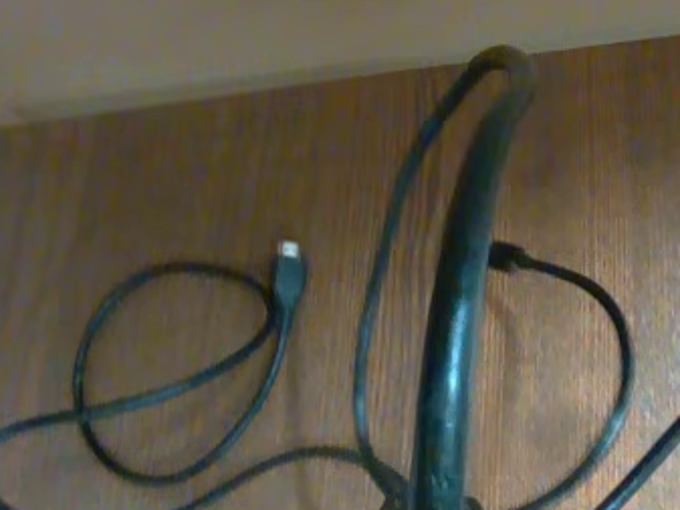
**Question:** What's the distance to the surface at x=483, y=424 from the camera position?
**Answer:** 12.9 inches

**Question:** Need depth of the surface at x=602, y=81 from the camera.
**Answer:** 14.3 inches

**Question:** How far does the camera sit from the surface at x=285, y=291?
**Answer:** 15.6 inches

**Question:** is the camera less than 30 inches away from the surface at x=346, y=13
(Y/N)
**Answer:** Y

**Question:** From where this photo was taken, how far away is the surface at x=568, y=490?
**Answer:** 11.8 inches

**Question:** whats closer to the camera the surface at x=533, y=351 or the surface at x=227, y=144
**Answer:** the surface at x=533, y=351

